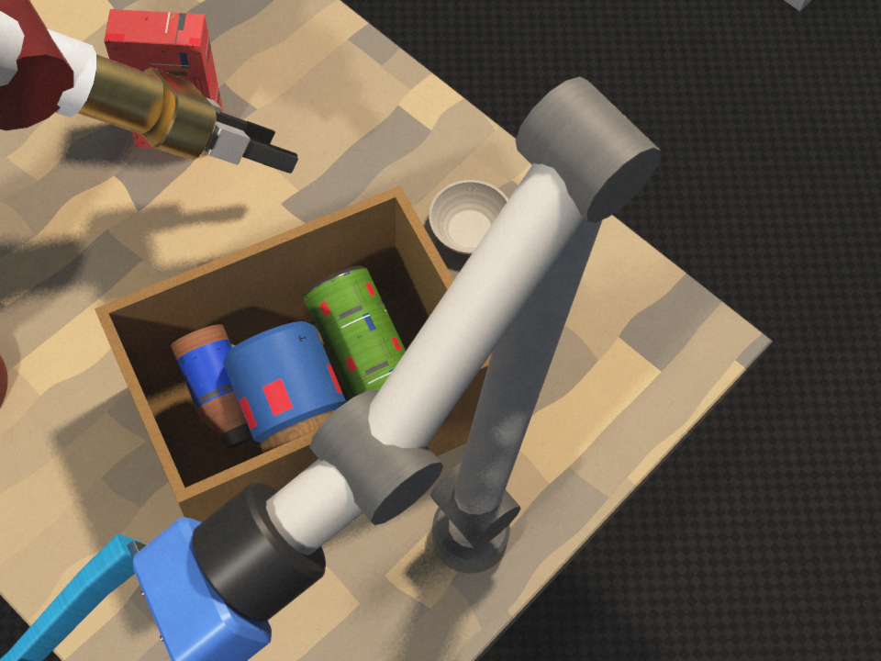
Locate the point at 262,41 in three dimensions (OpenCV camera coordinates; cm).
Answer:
(-20.3, -32.9, 154.9)

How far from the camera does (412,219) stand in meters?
1.253

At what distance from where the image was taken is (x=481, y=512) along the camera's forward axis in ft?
3.841

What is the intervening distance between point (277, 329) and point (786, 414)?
118.8cm

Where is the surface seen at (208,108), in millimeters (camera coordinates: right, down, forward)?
(-210, -201, 1232)

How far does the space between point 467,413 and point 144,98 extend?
0.409m

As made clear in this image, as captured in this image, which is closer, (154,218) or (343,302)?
(343,302)

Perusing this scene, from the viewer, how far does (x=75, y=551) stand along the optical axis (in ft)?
4.195

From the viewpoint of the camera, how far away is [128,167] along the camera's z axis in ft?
4.819

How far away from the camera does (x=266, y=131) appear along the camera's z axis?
4.415 ft

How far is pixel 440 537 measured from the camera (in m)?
1.259

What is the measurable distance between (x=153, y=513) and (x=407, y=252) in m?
0.347

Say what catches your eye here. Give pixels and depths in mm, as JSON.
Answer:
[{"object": "jar", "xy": [284, 383], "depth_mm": 1168}, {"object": "can", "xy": [355, 329], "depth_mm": 1241}]

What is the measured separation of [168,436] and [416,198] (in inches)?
14.48

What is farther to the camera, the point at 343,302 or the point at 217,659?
the point at 343,302

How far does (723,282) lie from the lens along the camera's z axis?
2243 mm

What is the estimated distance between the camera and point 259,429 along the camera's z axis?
1178 mm

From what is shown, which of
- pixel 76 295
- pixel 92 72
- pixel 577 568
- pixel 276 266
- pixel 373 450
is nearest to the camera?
pixel 373 450
